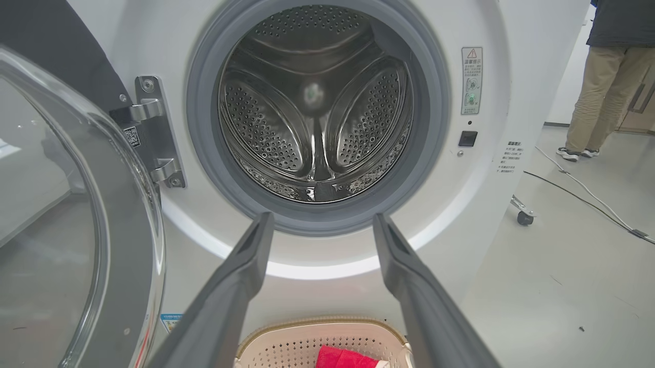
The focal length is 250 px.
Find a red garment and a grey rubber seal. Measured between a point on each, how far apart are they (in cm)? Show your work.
Red garment: pixel (349, 357), depth ~ 37.2 cm
Grey rubber seal: pixel (303, 219), depth ~ 34.7 cm
Difference across the image ~ 22.2 cm
Depth difference = 37.2 - 34.7 = 2.5 cm
Distance = sqrt(difference across the image**2 + depth difference**2) = sqrt(22.2**2 + 2.5**2) = 22.3 cm
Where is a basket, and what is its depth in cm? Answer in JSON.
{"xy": [283, 345], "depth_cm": 38.5}
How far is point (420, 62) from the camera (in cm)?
24.9
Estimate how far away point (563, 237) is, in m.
0.814
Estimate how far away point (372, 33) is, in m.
0.294
